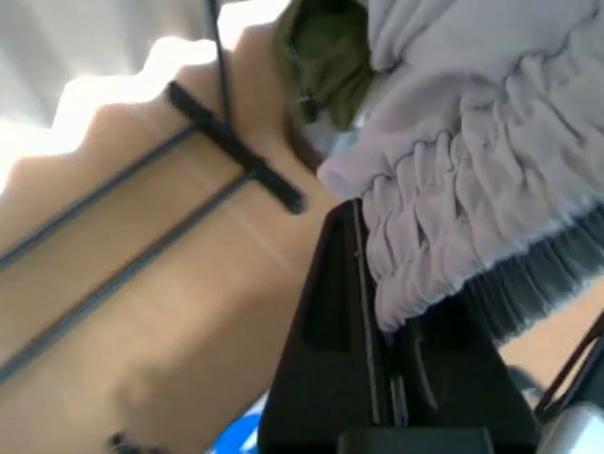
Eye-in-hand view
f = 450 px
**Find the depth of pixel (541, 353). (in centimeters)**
roughly 82.0 cm

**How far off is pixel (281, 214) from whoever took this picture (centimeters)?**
roughly 85.3 cm

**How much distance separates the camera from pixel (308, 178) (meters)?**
roughly 0.889 m

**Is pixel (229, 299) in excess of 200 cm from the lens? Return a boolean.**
false

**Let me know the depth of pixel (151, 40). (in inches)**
roughly 36.0 in

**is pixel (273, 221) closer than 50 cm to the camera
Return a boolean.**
false

